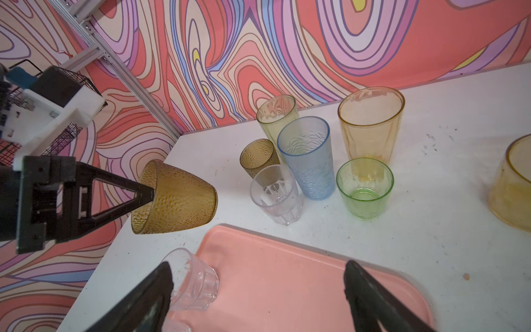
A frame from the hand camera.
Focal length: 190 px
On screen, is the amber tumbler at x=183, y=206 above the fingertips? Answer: yes
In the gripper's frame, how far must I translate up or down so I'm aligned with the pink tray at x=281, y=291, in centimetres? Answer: down 21.7 centimetres
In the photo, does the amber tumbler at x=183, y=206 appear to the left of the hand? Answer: yes
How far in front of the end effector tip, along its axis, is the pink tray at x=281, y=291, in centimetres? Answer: 12.0 centimetres
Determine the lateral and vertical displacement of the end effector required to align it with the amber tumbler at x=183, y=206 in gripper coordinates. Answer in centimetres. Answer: left 7.3 centimetres, then down 3.8 centimetres
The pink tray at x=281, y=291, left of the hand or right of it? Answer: right
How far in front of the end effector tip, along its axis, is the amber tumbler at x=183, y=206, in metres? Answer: 0.097 metres
